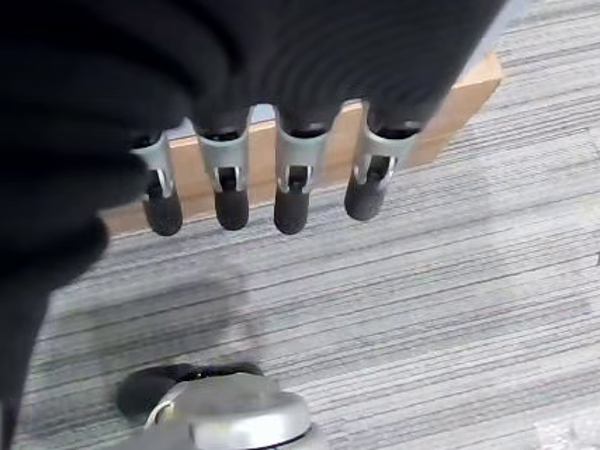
Prompt: closer one? the surface at (75, 260) / the surface at (564, 377)
Response: the surface at (75, 260)

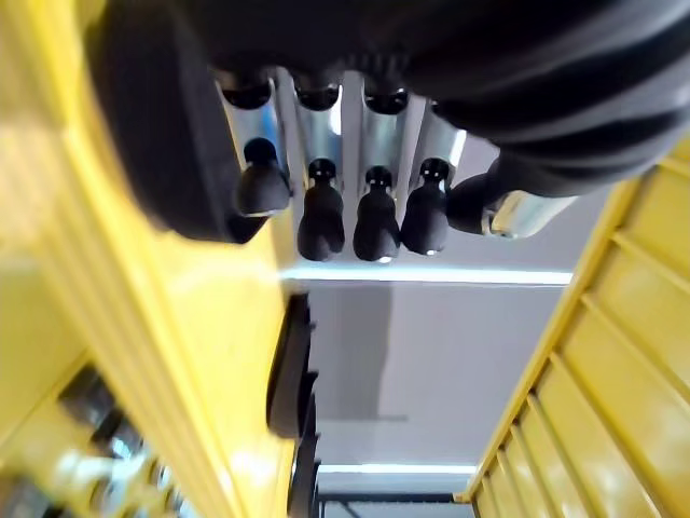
Prompt: closer one? the surface at (361, 290) / the surface at (51, 121)
Response: the surface at (51, 121)

